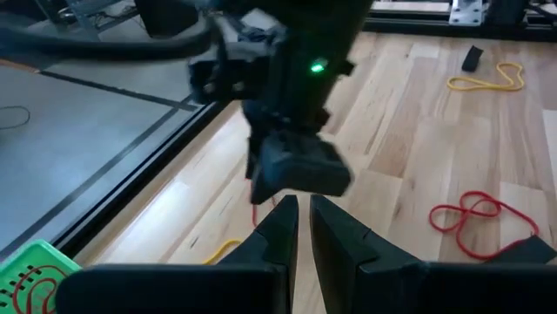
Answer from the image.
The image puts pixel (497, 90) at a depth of 38.6cm.
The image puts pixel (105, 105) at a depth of 228.9cm.
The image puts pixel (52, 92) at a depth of 259.8cm.
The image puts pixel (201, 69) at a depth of 17.6cm.
